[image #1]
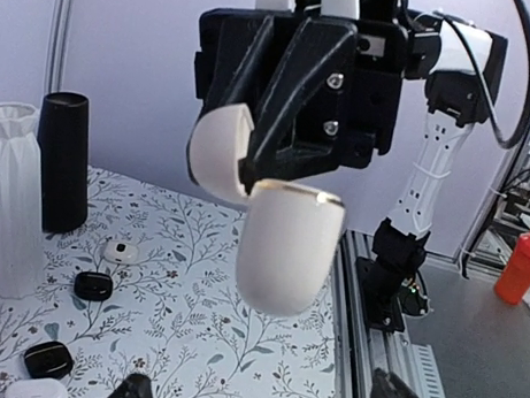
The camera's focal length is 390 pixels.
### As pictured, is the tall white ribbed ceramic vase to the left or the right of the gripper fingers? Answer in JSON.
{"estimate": "left"}

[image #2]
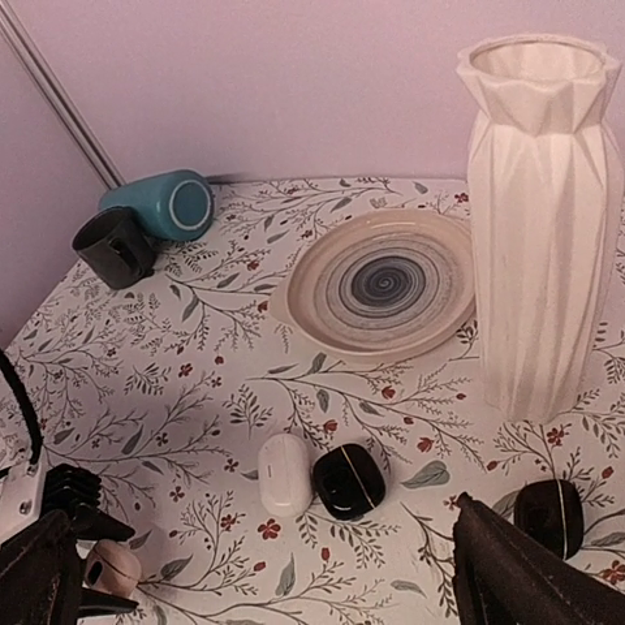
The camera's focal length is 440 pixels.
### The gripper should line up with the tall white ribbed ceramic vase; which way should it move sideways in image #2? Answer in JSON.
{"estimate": "right"}

